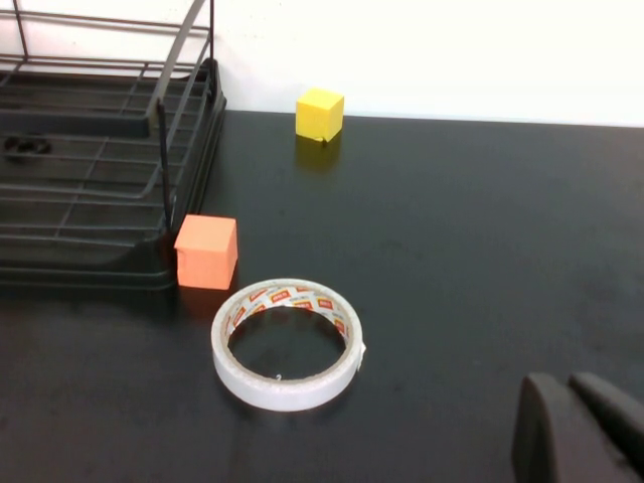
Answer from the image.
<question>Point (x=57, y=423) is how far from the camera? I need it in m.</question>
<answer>0.35 metres.</answer>
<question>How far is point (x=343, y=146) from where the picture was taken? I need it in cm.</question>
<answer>61 centimetres.</answer>
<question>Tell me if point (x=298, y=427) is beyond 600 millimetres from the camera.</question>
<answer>Nope.</answer>
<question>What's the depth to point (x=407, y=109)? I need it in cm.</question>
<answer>69 centimetres.</answer>
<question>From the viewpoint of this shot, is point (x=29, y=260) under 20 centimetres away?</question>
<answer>Nope.</answer>
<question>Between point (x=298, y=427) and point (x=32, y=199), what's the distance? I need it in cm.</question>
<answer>27 centimetres.</answer>
